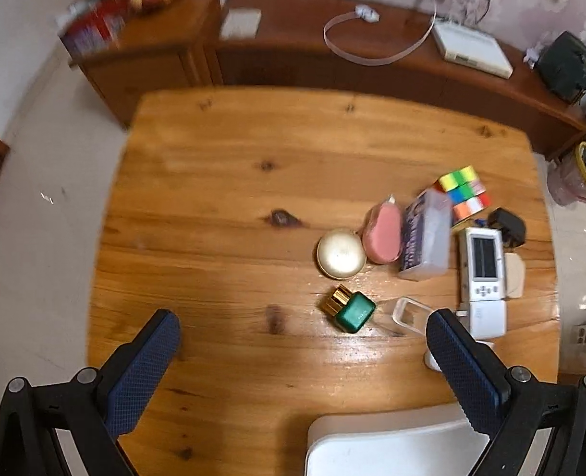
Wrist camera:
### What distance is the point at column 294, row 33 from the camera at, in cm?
79

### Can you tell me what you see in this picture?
A wooden table has a group of small items on it, including a round cream object, a pink oval one, a green one with a gold-coloured part and a colourful puzzle cube, with black gripper fingers at the lower edges.

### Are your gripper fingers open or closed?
My gripper fingers are open, with a wide gap between them.

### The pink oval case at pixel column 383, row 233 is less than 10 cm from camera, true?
nope

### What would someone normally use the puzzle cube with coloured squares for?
It is normally twisted and turned as a puzzle to match up the colours on its sides.

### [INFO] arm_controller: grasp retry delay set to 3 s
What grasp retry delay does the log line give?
3 s

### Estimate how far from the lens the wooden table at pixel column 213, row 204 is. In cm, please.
33

